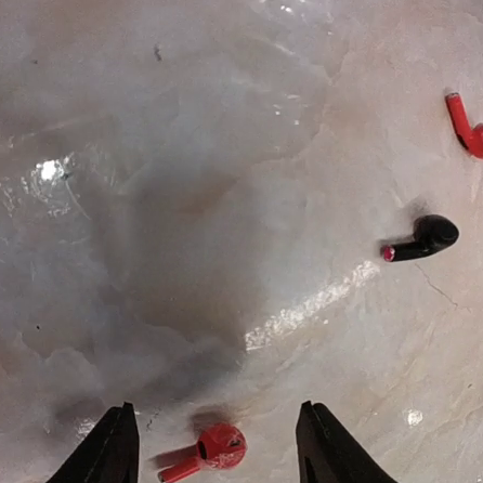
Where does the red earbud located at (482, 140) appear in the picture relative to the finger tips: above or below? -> In the picture, the red earbud located at (482, 140) is above the finger tips.
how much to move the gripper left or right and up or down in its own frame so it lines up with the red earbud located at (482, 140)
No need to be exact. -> Shift 11 cm to the right and 7 cm up.
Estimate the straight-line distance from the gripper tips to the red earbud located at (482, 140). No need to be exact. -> Something like 15 cm.
